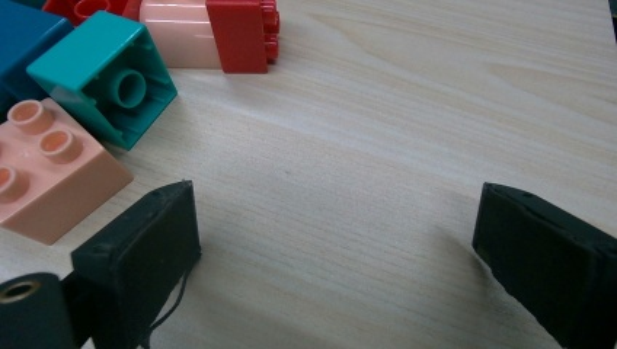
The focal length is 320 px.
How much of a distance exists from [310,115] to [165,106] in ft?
0.191

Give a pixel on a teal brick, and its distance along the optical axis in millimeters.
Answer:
[109, 77], 102 millimeters

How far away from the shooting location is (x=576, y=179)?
0.115 meters

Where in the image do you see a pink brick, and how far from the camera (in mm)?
(50,167), 91 mm

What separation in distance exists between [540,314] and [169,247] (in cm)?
8.3

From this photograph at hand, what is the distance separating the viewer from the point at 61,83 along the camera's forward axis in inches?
3.53

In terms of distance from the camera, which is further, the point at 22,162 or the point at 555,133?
the point at 555,133

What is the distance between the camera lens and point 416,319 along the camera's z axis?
92 millimetres

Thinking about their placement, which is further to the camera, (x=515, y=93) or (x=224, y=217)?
(x=515, y=93)

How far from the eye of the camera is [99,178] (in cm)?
9.9

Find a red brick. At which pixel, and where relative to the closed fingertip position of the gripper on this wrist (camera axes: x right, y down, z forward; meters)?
(243, 34), offset (-0.033, -0.060, 0.007)

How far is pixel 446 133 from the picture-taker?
4.89 inches

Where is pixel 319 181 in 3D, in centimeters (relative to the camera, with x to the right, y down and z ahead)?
(0.4, 0.2, 11.3)

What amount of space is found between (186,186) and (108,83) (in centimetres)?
5.4

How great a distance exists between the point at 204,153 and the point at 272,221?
38mm

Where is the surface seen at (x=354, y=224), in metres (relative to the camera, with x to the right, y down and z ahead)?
(0.015, 0.017, 0.105)

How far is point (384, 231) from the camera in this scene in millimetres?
104

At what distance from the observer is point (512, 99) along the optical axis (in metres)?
0.133

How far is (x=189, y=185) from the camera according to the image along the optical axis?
79mm

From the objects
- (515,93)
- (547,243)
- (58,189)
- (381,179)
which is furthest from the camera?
(515,93)
